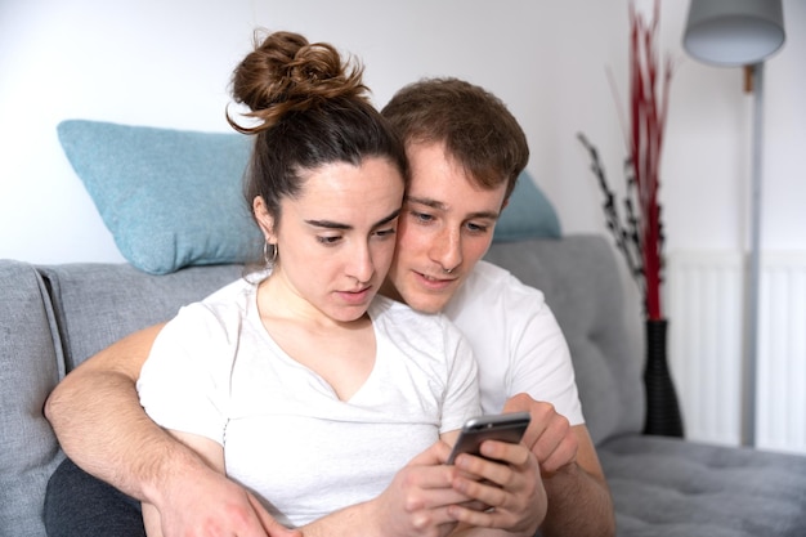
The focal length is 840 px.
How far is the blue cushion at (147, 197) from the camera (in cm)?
148.6
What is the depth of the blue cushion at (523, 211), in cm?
235.7
